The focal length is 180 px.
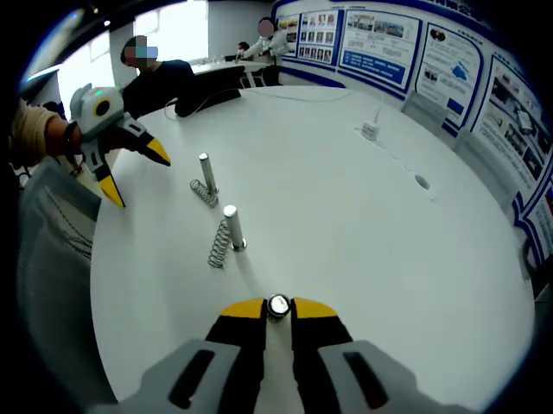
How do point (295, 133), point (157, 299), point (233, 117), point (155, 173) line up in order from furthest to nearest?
point (233, 117), point (295, 133), point (155, 173), point (157, 299)

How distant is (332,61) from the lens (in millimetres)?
1972

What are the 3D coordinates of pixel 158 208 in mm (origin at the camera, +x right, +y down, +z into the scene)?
(-166, -7, 210)

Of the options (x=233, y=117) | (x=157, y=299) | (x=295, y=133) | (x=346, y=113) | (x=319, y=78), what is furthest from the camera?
(x=319, y=78)

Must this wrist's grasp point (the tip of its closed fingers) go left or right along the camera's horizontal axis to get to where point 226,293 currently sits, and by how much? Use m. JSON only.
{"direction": "left", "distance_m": 0.053}

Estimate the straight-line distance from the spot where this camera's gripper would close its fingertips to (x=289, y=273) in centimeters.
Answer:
4.6

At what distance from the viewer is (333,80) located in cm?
216.6

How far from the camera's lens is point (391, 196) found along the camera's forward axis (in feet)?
0.834

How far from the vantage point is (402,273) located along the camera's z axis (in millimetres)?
172

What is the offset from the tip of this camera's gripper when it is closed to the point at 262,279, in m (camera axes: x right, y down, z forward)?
(-0.021, 0.002, 0.040)

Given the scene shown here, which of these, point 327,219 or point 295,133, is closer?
point 327,219

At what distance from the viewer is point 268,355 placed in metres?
0.120

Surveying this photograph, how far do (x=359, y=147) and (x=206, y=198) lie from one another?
0.314 meters

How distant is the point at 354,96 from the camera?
0.698 metres

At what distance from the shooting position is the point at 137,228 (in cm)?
18.7

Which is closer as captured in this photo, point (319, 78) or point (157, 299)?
point (157, 299)

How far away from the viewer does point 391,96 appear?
150.8 centimetres

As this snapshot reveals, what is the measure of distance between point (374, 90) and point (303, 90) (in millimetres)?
1845

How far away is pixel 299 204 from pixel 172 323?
19.8 centimetres

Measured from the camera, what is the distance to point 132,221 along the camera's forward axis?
0.192 metres

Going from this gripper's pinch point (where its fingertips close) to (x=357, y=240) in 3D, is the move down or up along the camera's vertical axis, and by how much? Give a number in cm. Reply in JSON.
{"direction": "up", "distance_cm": 3.0}

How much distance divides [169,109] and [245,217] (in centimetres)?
57.0

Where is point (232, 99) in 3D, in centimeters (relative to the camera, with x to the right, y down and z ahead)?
(-15.5, -37.8, 50.5)

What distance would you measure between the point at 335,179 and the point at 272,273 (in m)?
0.172

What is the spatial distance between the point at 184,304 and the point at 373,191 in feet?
0.951

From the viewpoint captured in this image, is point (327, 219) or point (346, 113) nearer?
point (327, 219)

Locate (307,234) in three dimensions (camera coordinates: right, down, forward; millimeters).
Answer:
(31, 23, 201)
